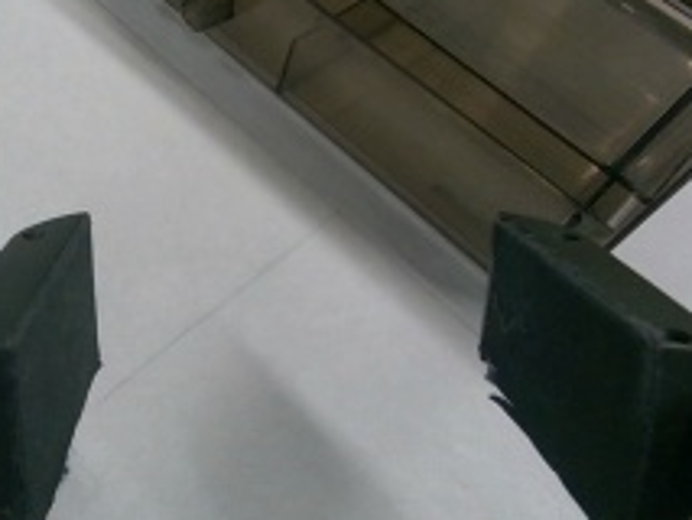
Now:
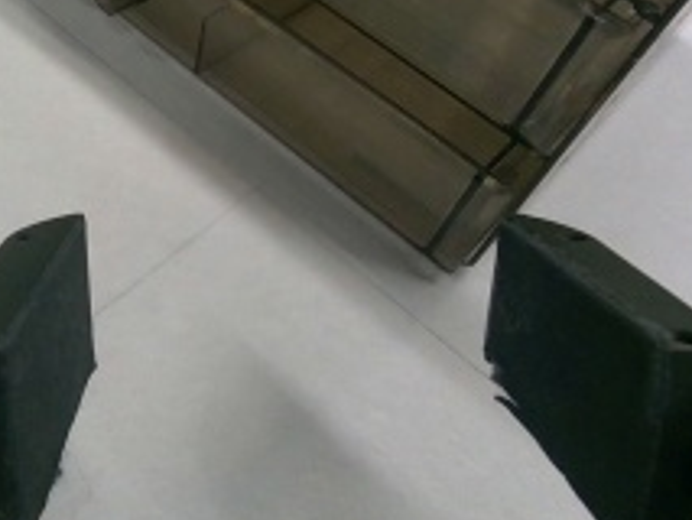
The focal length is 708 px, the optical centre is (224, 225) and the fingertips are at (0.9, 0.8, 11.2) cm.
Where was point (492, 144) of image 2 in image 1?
[590, 183]
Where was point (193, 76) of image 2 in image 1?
[274, 95]
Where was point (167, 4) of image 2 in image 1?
[251, 22]
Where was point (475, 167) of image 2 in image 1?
[574, 205]
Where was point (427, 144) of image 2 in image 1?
[521, 176]
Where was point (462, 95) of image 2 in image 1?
[562, 132]
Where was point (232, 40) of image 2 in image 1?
[317, 60]
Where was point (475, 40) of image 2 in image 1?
[582, 77]
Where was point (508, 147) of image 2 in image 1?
[606, 187]
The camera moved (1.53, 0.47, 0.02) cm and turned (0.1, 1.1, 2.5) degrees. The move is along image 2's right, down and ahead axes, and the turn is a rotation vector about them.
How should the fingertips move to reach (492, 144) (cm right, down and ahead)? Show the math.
Match in image 1: (590, 183)
Lens distortion: small
With the camera's turn undone = (590, 183) rotated by (-0.1, -1.1, -2.5) degrees = (571, 169)
Shift in x = 571 - 492 = 79 px
Pixels from centre = 571 - 224 = 347 px
Depth = (focal length * move right - pixels from centre * move ahead) / shift = (708 * 1.53 - 347 * 0.02) / 79 = (1083.24 - 6.94) / 79 = 1076.3 / 79 = 13.6 cm
Right of the camera = (x - centre x) * depth / focal length = (492 - 224) * 13.6 / 708 = 5.1 cm
Down from the camera = (y - centre y) * depth / focal length = (144 - 225) * 13.6 / 708 = -1.6 cm
Offset = (right, down, depth) - fingertips = (5.1, -1.6, 13.6) - (0.9, 0.8, 11.2) = (4.2, -2.4, 2.4) cm
Is that point where the fingertips would close? no
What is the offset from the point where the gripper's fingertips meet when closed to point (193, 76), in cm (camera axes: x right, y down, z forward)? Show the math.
Match in image 1: (274, 95)
Lens distortion: small
With the camera's turn undone = (274, 95) rotated by (-0.1, -1.1, -2.5) degrees = (255, 95)
Shift in x = 255 - 193 = 62 px
Pixels from centre = 255 - 224 = 31 px
Depth = (focal length * move right - pixels from centre * move ahead) / shift = (708 * 1.53 - 31 * 0.02) / 62 = (1083.24 - 0.62) / 62 = 1082.62 / 62 = 17.5 cm
Right of the camera = (x - centre x) * depth / focal length = (193 - 224) * 17.5 / 708 = -0.8 cm
Down from the camera = (y - centre y) * depth / focal length = (76 - 225) * 17.5 / 708 = -3.7 cm
Offset = (right, down, depth) - fingertips = (-0.8, -3.7, 17.5) - (0.9, 0.8, 11.2) = (-1.7, -4.5, 6.3) cm
Is that point where the fingertips would close? no
